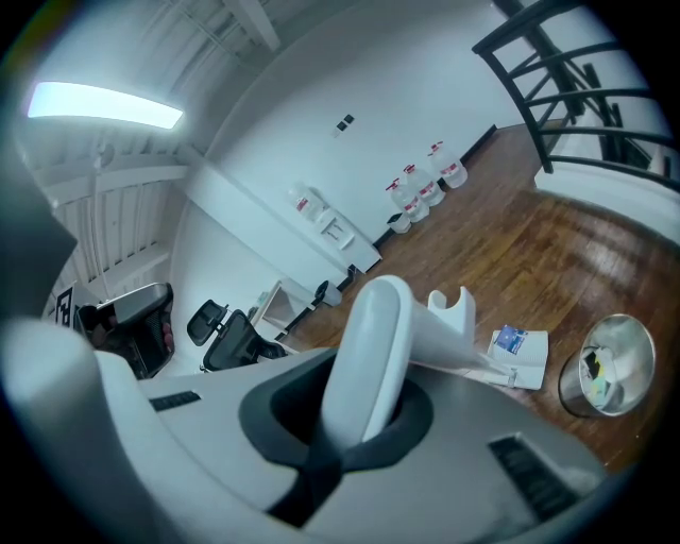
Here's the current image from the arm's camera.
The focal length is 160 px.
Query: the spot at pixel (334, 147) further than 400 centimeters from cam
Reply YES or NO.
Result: NO.
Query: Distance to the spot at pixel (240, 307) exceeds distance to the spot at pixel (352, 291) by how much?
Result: 69 centimeters.
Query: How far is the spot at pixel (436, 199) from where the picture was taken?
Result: 155 centimeters.
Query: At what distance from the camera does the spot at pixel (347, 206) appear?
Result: 187 centimeters.
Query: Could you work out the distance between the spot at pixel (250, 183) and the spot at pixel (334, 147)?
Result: 111 centimeters.
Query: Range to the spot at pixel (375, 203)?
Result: 185 centimeters.
